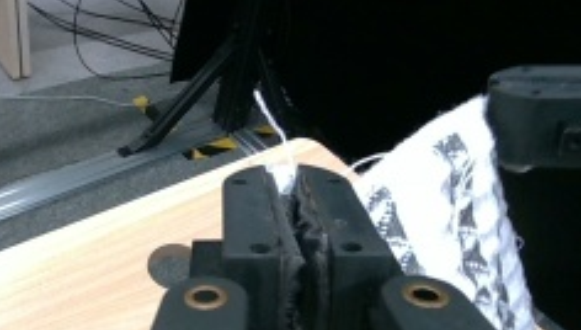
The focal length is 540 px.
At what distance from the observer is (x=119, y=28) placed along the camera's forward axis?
6.347ft

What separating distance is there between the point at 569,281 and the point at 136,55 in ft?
4.736

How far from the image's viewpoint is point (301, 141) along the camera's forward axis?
24.80 inches

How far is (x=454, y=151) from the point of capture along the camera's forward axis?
15.8cm

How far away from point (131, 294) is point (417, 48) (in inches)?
37.67

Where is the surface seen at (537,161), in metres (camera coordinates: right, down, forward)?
(0.072, -0.001, 0.165)

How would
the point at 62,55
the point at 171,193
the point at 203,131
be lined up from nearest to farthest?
1. the point at 171,193
2. the point at 203,131
3. the point at 62,55

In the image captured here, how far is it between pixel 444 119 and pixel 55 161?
1.368 m

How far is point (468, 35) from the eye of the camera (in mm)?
1115

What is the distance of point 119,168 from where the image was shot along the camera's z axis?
4.543 ft

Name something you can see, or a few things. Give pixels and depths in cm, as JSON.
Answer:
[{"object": "cloth", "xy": [444, 210], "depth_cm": 13.7}]

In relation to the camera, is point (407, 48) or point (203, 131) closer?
point (407, 48)

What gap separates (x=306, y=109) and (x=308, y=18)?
253 millimetres

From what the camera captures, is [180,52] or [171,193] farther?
[180,52]

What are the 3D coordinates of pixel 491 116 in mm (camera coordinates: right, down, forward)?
(60, -14, 166)

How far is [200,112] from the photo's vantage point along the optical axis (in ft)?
5.452

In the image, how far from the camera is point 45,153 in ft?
4.494

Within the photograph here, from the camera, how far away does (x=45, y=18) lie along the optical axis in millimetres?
1838
